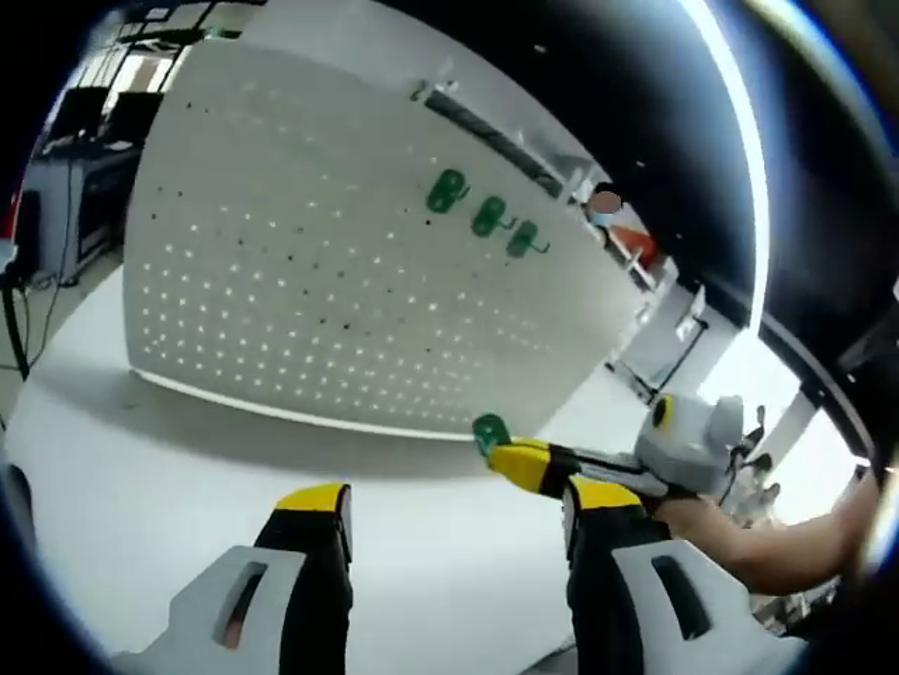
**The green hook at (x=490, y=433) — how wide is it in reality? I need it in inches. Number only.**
1.0

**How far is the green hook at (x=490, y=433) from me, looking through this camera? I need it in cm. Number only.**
20.3

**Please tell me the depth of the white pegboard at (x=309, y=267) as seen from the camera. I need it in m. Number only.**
0.243

